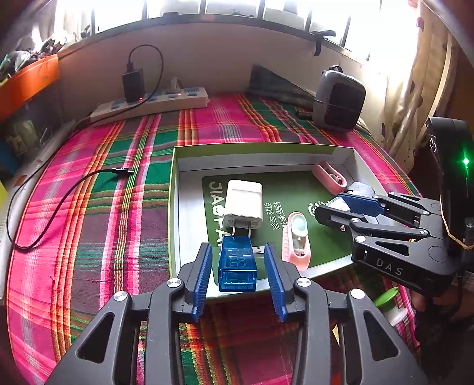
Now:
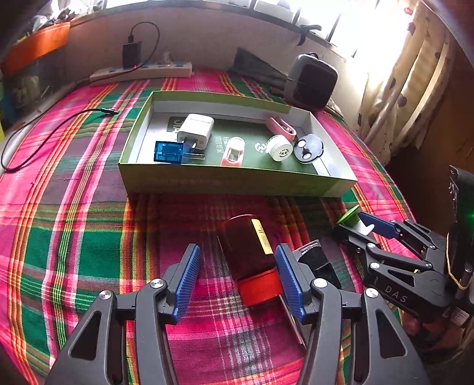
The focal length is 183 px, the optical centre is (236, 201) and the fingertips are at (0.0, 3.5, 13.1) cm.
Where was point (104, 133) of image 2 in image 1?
[123, 208]
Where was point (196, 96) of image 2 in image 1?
[229, 148]
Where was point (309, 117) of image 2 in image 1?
[353, 155]
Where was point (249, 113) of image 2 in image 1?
[292, 160]
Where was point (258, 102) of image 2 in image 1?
[300, 146]
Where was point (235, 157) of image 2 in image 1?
[300, 244]
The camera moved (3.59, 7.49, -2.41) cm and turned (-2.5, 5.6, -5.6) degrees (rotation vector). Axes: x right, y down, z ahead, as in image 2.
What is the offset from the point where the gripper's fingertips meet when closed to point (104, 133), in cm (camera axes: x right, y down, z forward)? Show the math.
In image 1: (123, 208)
Lens distortion: too large to triangulate
Estimated depth ~ 17.6 cm
Right of the camera ~ -16.9 cm
Down from the camera ~ -8.7 cm
From the fingertips = (right, down, depth) - fingertips = (-16.9, -8.7, 17.6) - (0.0, 3.5, 13.1) = (-16.9, -12.2, 4.5) cm
Between the fingers? no
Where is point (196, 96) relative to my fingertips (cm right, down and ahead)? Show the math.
In image 1: (229, 148)
Lens distortion: too large to triangulate
Estimated depth ~ 21.3 cm
Right of the camera ~ -5.4 cm
Down from the camera ~ -14.1 cm
From the fingertips = (right, down, depth) - fingertips = (-5.4, -14.1, 21.3) - (0.0, 3.5, 13.1) = (-5.4, -17.6, 8.2) cm
Between the fingers? no
